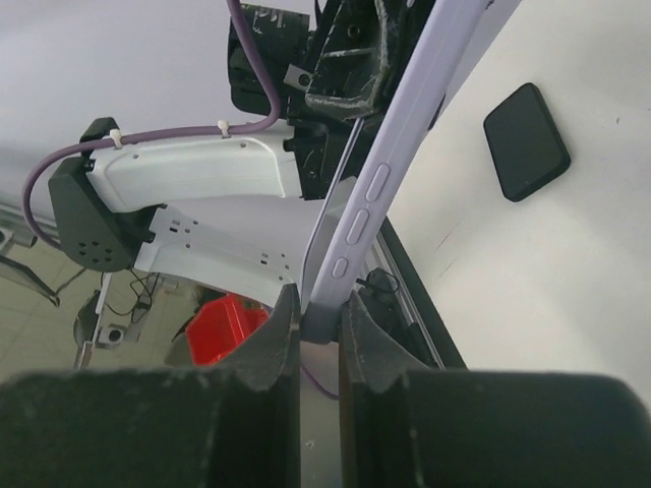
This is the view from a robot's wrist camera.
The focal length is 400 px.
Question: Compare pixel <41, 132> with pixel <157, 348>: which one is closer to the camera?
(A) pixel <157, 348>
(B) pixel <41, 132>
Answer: (B) pixel <41, 132>

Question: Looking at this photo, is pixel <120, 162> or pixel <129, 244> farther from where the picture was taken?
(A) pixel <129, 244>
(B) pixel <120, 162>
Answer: (A) pixel <129, 244>

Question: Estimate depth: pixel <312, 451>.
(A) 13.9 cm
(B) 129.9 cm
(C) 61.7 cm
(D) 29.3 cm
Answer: (C) 61.7 cm

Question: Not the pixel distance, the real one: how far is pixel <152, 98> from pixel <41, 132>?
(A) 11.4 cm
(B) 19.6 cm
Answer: (B) 19.6 cm

